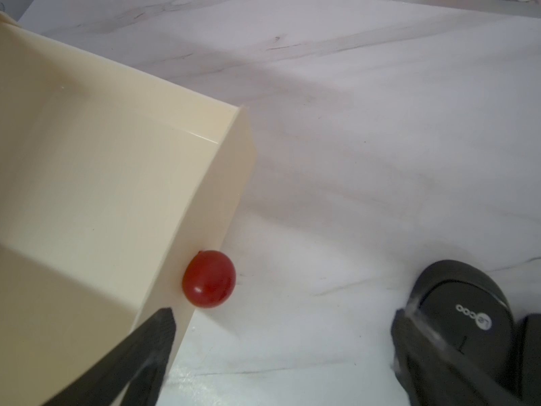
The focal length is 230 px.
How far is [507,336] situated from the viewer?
0.142 m

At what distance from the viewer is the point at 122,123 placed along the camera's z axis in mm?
228

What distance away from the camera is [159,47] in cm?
32.6

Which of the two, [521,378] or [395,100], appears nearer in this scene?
[521,378]

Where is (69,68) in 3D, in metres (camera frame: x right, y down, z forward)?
(-0.175, -0.110, 0.203)

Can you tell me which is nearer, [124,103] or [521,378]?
[521,378]

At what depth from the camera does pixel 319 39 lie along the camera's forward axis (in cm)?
26.4

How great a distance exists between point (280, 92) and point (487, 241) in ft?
0.782

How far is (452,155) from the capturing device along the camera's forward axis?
0.199m

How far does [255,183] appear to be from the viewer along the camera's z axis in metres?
0.240

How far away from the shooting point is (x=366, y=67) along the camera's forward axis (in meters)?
0.240

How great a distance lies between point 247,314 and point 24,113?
0.900 ft

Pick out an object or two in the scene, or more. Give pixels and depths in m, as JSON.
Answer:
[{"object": "mice", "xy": [463, 298], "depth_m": 0.151}, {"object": "knob", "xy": [208, 279], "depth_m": 0.136}]

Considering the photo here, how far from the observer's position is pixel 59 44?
0.594ft

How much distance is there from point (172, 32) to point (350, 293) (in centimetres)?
39.2

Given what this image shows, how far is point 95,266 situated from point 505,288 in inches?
13.31

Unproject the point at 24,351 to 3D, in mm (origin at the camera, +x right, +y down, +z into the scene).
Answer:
(-194, 109, 194)
